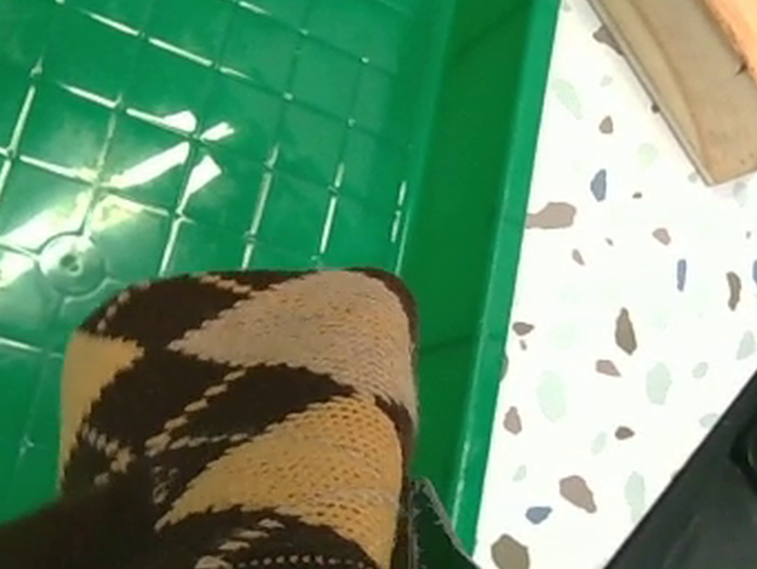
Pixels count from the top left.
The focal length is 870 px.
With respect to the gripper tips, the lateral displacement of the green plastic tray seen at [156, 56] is 8 centimeters to the left.
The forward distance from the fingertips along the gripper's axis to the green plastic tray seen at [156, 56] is 19 centimeters.
